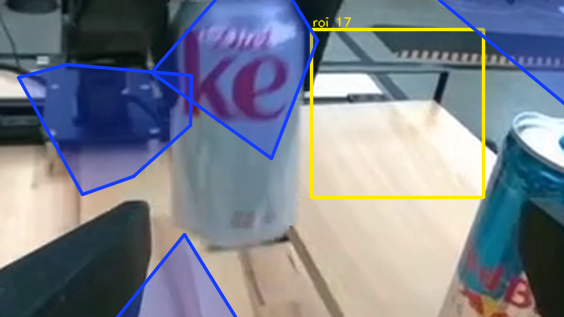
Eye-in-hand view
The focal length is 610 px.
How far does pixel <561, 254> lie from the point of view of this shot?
9 centimetres.
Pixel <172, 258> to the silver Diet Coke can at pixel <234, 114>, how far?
30 centimetres.
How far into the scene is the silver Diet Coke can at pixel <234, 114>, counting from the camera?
28 centimetres.
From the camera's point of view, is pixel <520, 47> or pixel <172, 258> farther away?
Pixel <520, 47>.
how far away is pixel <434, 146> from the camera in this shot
48 centimetres.
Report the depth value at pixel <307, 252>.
36 centimetres.
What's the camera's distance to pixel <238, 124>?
28 centimetres.
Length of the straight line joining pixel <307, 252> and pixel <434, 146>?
17 centimetres.
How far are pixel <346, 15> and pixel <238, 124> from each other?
347 centimetres.
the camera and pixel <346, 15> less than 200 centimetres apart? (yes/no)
No.
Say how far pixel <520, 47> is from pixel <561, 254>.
380 centimetres.
